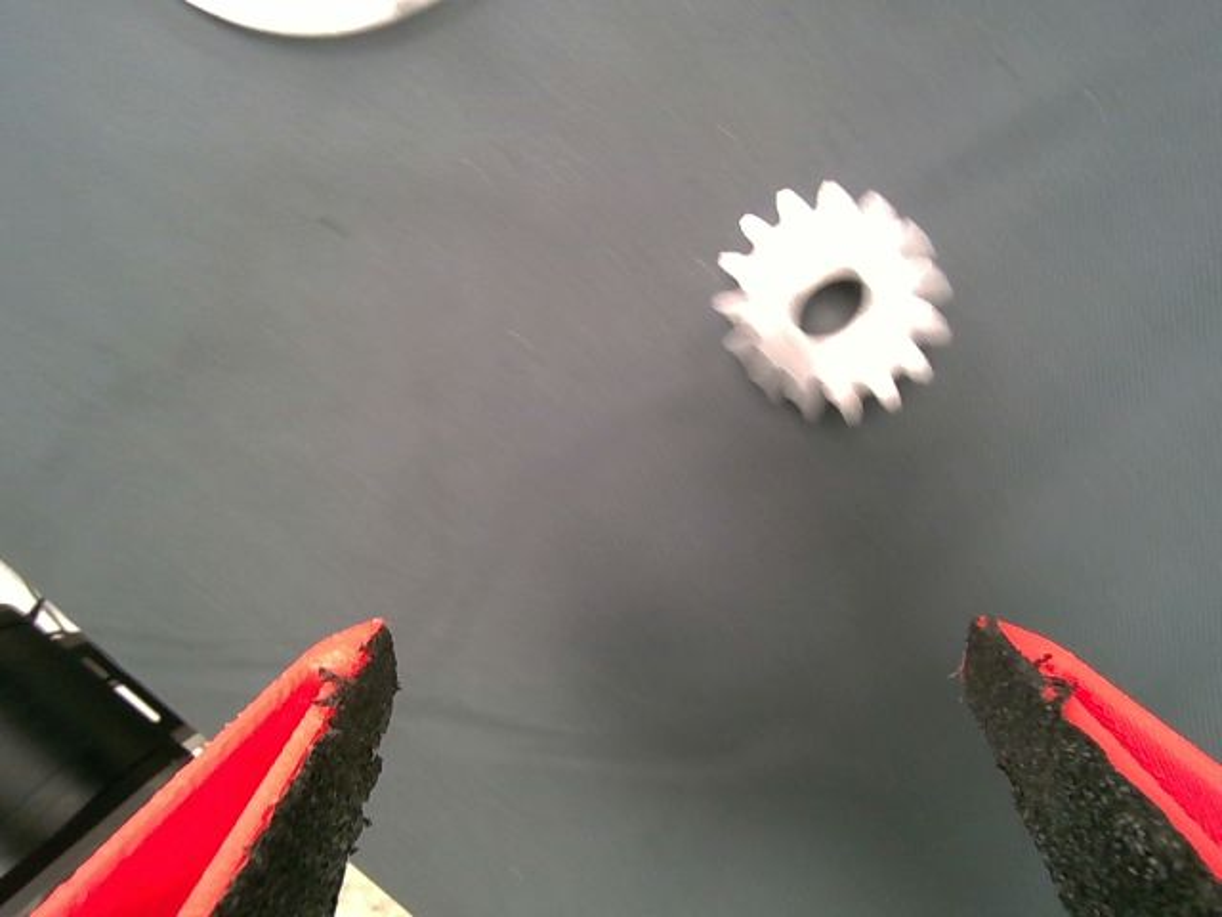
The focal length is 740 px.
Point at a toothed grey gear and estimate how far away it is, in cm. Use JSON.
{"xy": [825, 243], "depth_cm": 14.3}
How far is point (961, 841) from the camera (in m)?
0.188
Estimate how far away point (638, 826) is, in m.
0.203
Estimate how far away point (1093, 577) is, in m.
0.169
